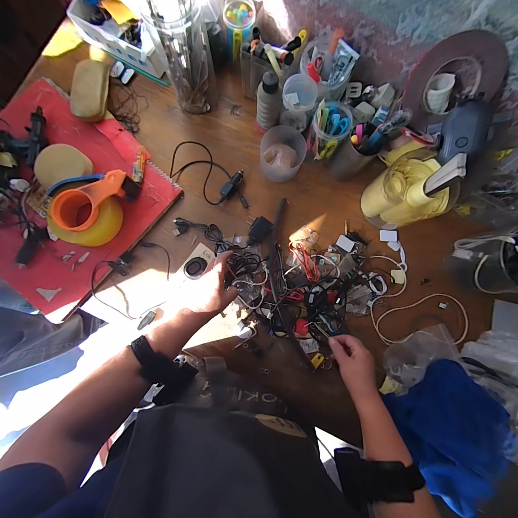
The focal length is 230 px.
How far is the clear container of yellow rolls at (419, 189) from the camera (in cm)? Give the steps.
Edge pixels: (359, 203), (465, 172)
Actual size ≈ 22.8 cm
Size in pixels = √((465 − 359)² + (203 − 172)²) = 110 px
Distance from the camera = focal length × actual size ÷ size in pixels = 230 × 22.8 ÷ 110 = 47.7 cm
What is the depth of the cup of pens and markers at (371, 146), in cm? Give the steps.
Edge pixels: (405, 109), (336, 179)
Actual size ≈ 19.7 cm
Size in pixels = √((405 − 336)² + (179 − 109)²) = 98 px
Distance from the camera = focal length × actual size ÷ size in pixels = 230 × 19.7 ÷ 98 = 46.2 cm
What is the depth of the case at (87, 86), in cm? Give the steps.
Edge pixels: (92, 59), (87, 121)
Actual size ≈ 13.8 cm
Size in pixels = √((92 − 87)² + (121 − 59)²) = 62 px
Distance from the camera = focal length × actual size ÷ size in pixels = 230 × 13.8 ÷ 62 = 51.2 cm
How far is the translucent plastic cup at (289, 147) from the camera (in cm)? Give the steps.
Edge pixels: (282, 125), (282, 182)
Actual size ≈ 12.7 cm
Size in pixels = 182 − 125 = 57 px
Distance from the camera = focal length × actual size ÷ size in pixels = 230 × 12.7 ÷ 57 = 51.2 cm
